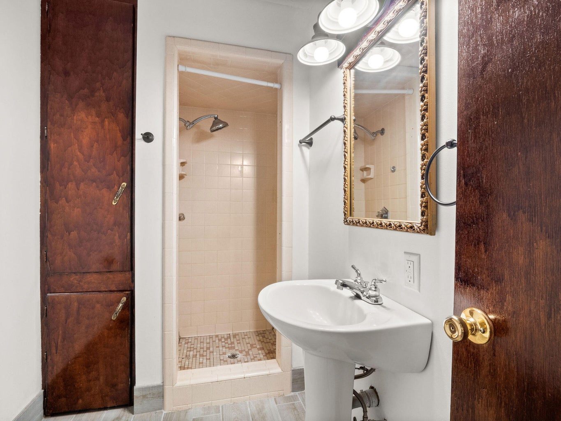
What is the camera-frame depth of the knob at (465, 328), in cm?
51.3
